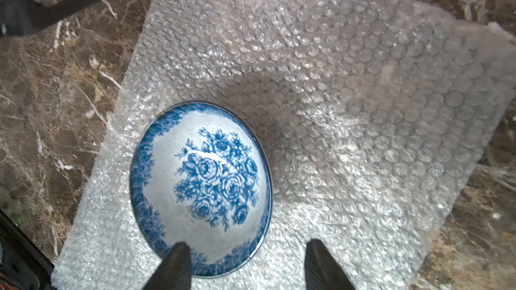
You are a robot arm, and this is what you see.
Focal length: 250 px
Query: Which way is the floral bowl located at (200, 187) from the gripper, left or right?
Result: It's left for the floral bowl located at (200, 187).
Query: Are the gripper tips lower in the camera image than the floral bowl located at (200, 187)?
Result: Yes.
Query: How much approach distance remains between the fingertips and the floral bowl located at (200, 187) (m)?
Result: 0.108 m more.
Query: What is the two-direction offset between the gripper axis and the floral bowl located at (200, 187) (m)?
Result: Shift 0.042 m left and 0.067 m down.
